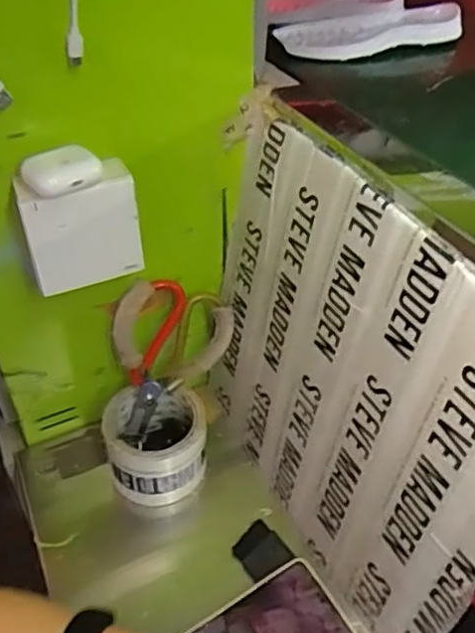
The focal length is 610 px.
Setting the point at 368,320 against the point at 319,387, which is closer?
the point at 368,320

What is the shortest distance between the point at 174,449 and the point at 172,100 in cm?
30.5

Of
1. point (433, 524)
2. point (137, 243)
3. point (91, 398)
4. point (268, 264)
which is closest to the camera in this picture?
point (433, 524)

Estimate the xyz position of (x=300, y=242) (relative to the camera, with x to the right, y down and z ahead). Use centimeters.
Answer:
(5.1, -5.9, 48.4)

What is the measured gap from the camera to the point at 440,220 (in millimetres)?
364

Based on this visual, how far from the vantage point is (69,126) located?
472 mm

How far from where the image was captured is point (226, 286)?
0.606 meters

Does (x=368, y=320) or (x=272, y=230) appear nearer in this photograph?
(x=368, y=320)

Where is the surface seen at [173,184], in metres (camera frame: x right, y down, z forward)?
(-0.057, -0.118, 0.530)

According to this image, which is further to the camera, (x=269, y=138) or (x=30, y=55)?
(x=269, y=138)

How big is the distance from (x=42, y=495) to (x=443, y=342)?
494mm

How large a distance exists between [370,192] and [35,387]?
38.0 centimetres

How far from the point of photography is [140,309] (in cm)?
57.2

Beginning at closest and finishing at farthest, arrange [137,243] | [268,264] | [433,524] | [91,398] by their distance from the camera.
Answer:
1. [433,524]
2. [137,243]
3. [268,264]
4. [91,398]

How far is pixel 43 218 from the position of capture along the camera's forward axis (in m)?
0.434

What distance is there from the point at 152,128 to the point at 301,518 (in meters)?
0.374

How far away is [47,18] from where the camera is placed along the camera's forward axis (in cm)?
39.2

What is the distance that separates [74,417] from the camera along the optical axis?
25.87 inches

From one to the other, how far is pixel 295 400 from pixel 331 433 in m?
0.049

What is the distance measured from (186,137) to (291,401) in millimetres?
246

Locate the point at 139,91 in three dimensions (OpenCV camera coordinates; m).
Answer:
(-0.074, -0.171, 0.447)

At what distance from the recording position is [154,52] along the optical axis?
0.420 m

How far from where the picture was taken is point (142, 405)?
610 mm
